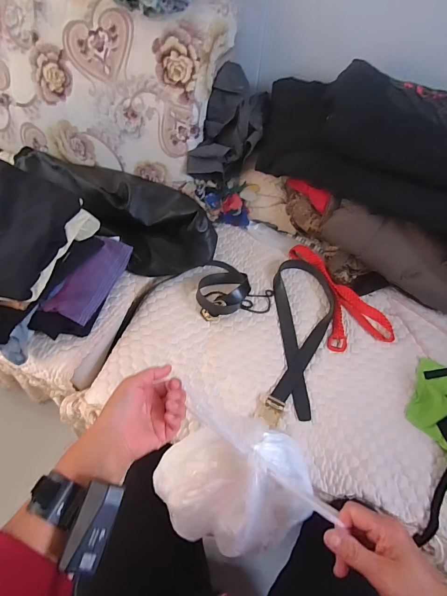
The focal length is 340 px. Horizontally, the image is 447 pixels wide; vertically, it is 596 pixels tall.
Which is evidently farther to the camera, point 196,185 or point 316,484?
point 196,185

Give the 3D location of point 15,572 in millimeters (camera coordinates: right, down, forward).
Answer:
(-168, 223, 275)

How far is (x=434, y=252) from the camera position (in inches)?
29.98

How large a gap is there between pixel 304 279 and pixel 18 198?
2.208 feet

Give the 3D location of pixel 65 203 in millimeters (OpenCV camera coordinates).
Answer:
(-327, -196, 701)

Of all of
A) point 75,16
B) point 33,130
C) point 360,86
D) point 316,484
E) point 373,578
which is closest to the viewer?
point 373,578

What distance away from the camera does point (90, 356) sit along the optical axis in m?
0.753

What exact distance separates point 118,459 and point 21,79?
1.034 m

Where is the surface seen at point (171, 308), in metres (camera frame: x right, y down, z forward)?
(-0.125, 0.025, 0.819)

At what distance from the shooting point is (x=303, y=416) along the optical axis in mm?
684

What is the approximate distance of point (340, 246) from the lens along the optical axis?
82.1cm

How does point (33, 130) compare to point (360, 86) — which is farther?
point (33, 130)

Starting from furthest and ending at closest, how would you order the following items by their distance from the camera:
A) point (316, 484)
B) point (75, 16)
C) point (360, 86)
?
point (75, 16) → point (360, 86) → point (316, 484)

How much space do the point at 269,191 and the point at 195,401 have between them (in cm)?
58.4

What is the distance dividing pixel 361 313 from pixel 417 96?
0.501m

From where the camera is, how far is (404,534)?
322mm

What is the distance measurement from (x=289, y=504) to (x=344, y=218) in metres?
0.607

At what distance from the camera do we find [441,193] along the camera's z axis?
73.0 cm

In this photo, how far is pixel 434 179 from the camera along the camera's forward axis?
0.728 meters

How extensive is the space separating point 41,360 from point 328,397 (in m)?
0.618

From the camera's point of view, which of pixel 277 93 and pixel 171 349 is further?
pixel 277 93

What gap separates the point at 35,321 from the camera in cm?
71.4

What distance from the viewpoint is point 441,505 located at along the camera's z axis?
2.006 ft
